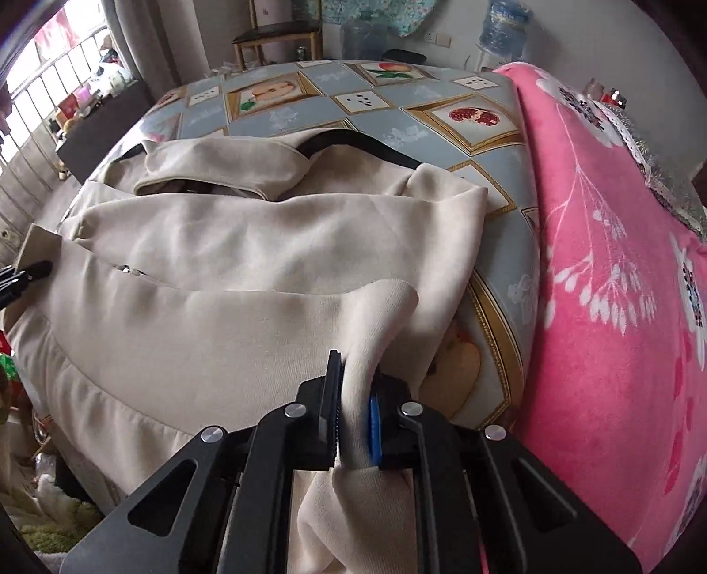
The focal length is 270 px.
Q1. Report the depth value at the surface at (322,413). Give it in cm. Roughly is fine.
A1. roughly 8 cm

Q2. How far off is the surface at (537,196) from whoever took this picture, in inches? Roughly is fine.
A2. roughly 9 in

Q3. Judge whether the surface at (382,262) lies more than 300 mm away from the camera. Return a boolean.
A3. false

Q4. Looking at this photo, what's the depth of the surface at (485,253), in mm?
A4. roughly 169 mm

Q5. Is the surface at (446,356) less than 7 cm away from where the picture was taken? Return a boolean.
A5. false

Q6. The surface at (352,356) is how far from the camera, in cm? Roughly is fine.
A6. roughly 10 cm

